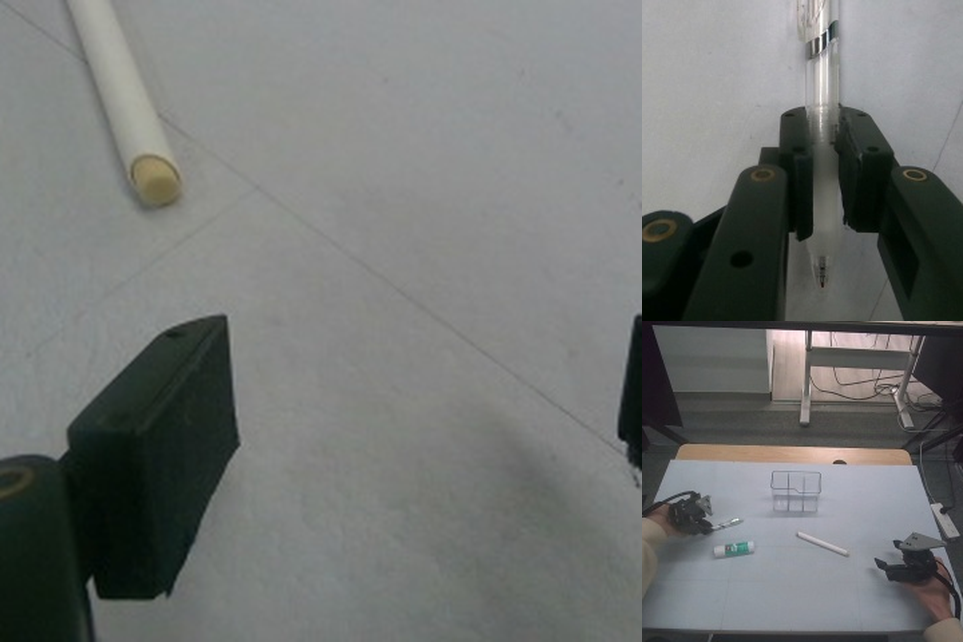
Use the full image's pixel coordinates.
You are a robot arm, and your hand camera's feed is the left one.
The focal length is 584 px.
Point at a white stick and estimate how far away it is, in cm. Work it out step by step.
Location: (124, 102)
Edges: (102, 108), (145, 93)
Size in the image = sqrt((145 - 102)^2 + (108 - 93)^2) = 46 px
Actual size ≈ 1.3 cm
Depth = focal length * actual size / size in the image = 584 * 1.3 / 46 = 16.5 cm
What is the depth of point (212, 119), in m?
0.173
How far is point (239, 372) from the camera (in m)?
0.130
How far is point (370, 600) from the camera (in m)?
0.107
